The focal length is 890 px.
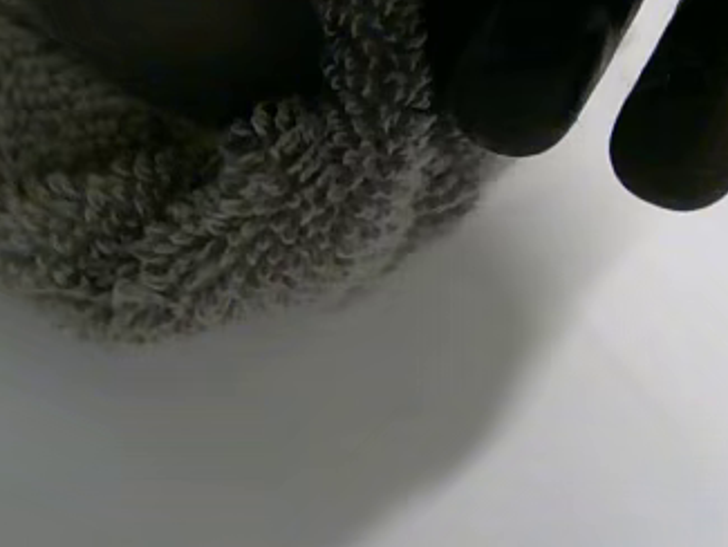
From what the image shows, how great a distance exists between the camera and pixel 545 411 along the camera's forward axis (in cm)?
15.6

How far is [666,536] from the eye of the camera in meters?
0.155

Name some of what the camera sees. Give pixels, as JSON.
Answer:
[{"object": "towel", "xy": [209, 220]}]

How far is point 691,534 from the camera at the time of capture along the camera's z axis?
6.25 inches

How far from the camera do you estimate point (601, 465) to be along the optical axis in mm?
156

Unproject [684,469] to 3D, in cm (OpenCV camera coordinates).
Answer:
(6.1, 3.7, 16.7)

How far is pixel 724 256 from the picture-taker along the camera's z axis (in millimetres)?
217

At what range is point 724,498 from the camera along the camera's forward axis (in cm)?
16.9

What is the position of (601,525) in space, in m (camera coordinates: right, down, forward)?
(0.039, 0.042, 0.148)

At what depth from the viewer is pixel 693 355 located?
18.8cm

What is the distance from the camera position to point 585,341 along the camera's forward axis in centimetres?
17.3
